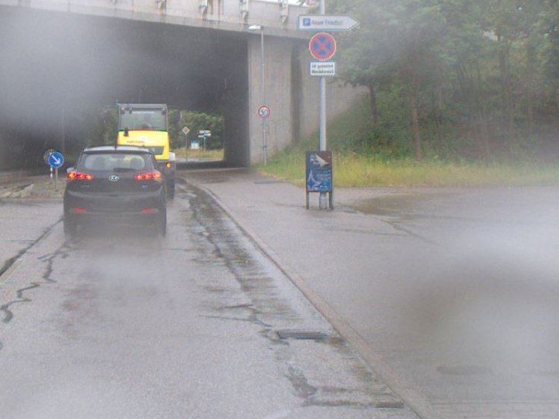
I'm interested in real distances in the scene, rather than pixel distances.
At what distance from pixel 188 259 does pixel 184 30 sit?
46277 millimetres

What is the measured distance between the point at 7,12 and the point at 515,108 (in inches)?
1023

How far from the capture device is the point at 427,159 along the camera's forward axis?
4836cm

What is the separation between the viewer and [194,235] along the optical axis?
2005 centimetres

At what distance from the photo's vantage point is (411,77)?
48.0 metres

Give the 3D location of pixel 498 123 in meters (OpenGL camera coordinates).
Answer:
(10.69, 4.04, -61.18)

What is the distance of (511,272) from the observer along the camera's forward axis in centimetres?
1469

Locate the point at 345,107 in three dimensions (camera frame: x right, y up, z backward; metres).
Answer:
(3.54, 5.28, -66.54)

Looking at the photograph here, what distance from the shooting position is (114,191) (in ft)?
63.9

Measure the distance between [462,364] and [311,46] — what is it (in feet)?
64.3

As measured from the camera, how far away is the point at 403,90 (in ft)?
181

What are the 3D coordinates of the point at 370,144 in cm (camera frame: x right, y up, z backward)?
(439, 306, -6000)

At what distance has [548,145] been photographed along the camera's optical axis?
2351 inches

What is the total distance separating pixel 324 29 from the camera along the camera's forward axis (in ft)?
91.0

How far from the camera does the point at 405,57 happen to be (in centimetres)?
5187
